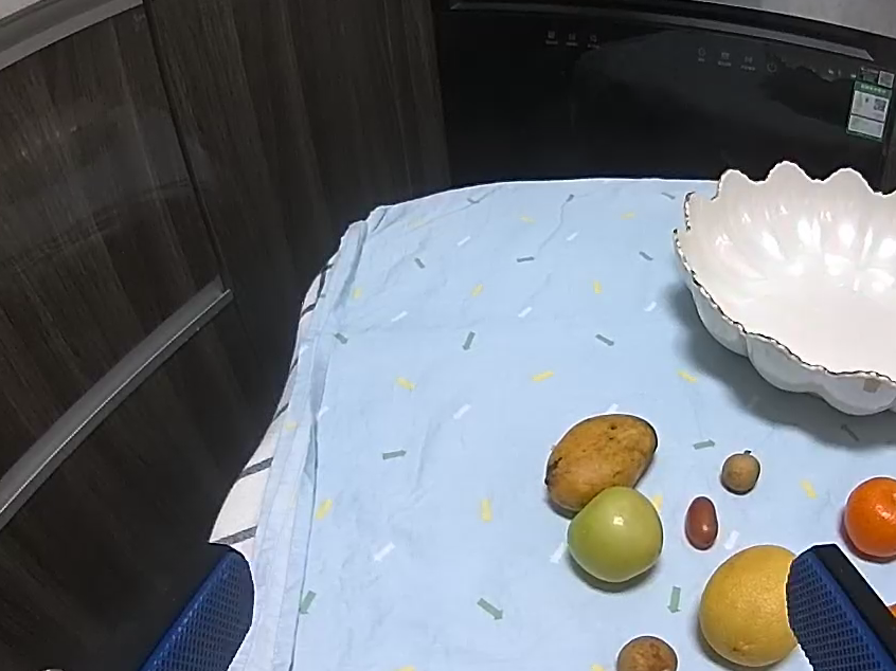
One person says the brown mango is left of the yellow citrus in the camera view; another says right. Which word did the correct person use: left or right?
Answer: left
Dragging the brown mango to the right in the image: away from the centre or toward the centre?
Answer: away from the centre
In a left-right mirrored copy of this photo, which side shows the white scalloped bowl at column 856, row 285, right or left?
Answer: left
